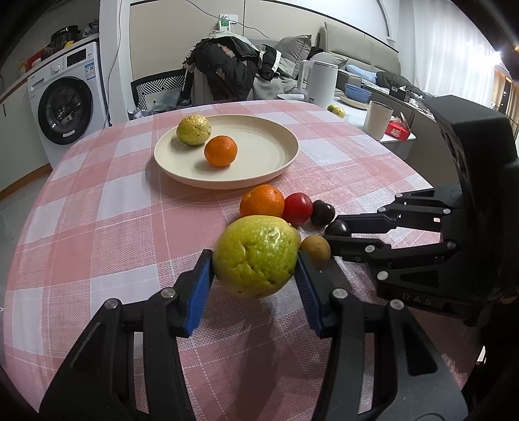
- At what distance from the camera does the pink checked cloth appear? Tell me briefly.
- Somewhere near 17.2 cm.
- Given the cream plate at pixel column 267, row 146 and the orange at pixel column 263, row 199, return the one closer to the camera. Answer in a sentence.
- It's the orange.
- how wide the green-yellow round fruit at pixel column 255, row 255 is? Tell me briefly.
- Roughly 4.6 cm.
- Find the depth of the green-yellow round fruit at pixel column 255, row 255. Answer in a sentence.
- The camera is 9.8 cm from the green-yellow round fruit at pixel column 255, row 255.
